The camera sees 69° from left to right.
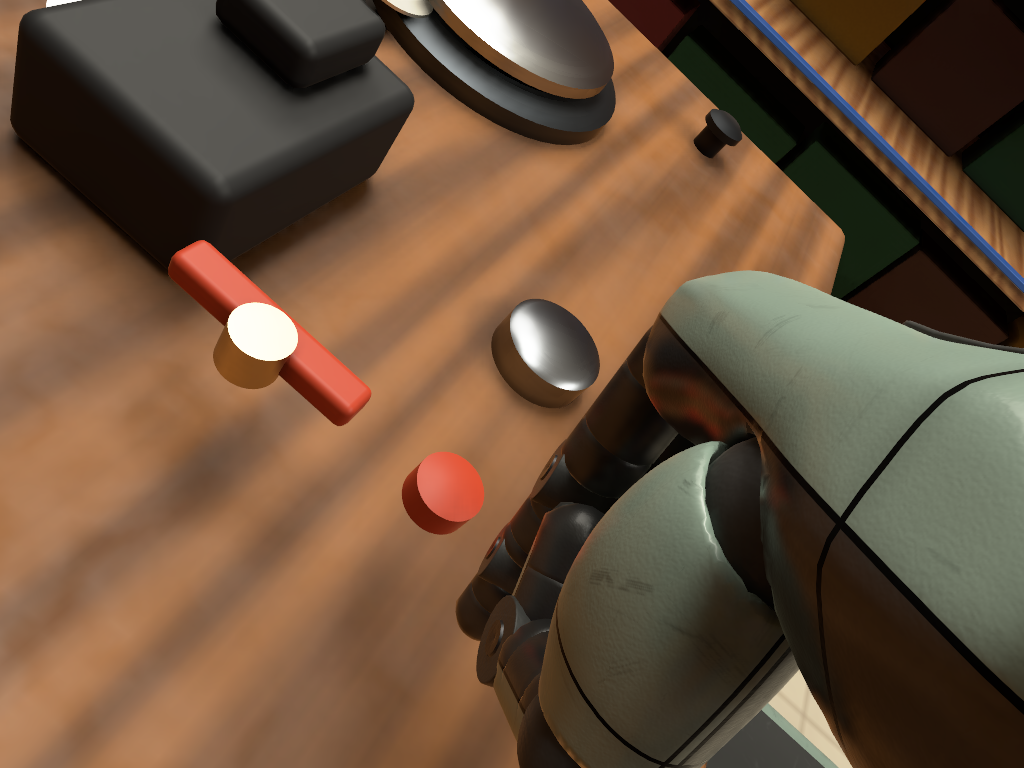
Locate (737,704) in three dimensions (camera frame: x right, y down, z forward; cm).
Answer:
(2.7, 3.8, 8.9)

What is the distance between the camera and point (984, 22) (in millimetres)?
1730

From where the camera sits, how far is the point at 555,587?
0.454 ft

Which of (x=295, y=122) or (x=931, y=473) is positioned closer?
(x=931, y=473)

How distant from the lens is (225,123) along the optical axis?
0.262 meters

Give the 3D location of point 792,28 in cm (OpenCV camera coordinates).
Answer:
(64.9, -82.2, 173.7)

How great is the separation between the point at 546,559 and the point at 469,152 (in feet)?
1.105

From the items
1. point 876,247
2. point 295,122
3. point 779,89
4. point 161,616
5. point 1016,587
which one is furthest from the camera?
point 779,89

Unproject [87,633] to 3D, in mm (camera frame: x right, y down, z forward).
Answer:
(-119, 70, 210)

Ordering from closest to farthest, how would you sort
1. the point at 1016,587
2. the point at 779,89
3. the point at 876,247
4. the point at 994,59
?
1. the point at 1016,587
2. the point at 994,59
3. the point at 876,247
4. the point at 779,89

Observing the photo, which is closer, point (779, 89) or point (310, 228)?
point (310, 228)

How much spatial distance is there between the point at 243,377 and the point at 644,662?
0.534 ft

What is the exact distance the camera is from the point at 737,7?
61.96 inches

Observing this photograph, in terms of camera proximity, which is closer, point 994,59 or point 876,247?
point 994,59

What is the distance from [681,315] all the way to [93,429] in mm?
199

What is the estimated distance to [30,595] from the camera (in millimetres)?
207

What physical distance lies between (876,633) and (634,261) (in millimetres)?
420

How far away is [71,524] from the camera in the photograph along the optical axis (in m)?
0.222

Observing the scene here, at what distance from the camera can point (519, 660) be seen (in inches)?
4.98

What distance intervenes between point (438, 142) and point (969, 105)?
190.2 centimetres

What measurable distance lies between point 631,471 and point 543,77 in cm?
37.0

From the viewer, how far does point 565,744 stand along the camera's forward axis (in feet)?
0.328

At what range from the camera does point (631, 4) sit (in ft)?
6.559
